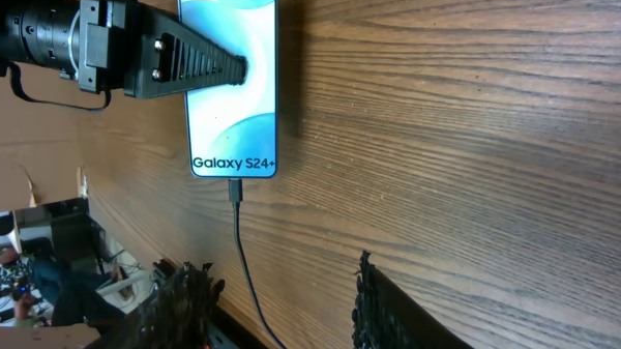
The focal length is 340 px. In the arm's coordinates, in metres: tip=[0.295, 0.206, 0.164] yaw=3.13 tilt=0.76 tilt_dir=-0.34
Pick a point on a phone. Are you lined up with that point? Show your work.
Phone: at (229, 11)
Going straight down, the gripper lands at: (465, 174)
Gap right in the picture ~ -0.153 m
Gap up in the picture ~ 0.111 m
Picture right, in the arm's axes = (cos(yaw), sin(yaw)) = (cos(3.13), sin(3.13)) = (-1.000, 0.012)
Picture up, in the arm's axes = (-sin(yaw), cos(yaw)) = (-0.012, -1.000)
Move = gap right * picture right + gap up * picture up = -0.153 * (-1.000, 0.012) + 0.111 * (-0.012, -1.000) = (0.152, -0.113) m
Goal = tip + move = (0.295, 0.206) + (0.152, -0.113) = (0.447, 0.093) m
Length of the move = sqrt(0.152**2 + (-0.113)**2) = 0.189 m
Lined up (within 0.02 m)? 0.189 >= 0.02, so no
